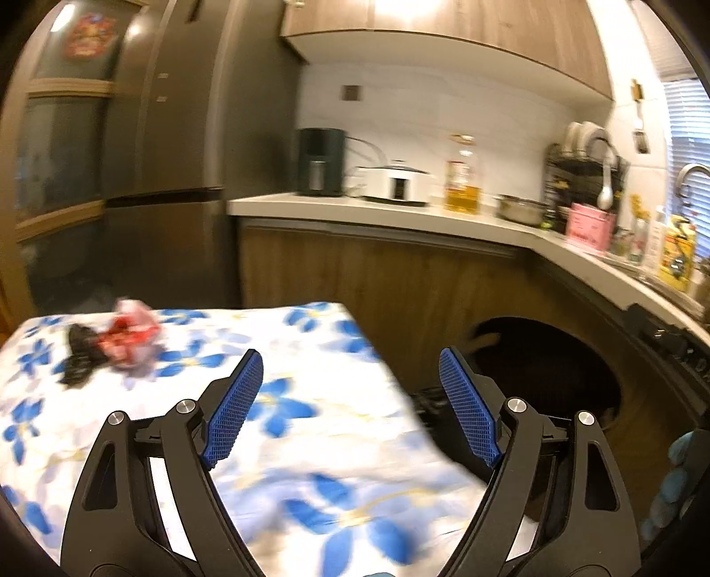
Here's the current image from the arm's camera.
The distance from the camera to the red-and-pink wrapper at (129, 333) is 23.8 centimeters.
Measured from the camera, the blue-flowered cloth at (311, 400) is 28.3 centimeters away.
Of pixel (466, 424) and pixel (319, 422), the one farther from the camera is pixel (319, 422).
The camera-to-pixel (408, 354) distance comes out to 91.7 centimeters.
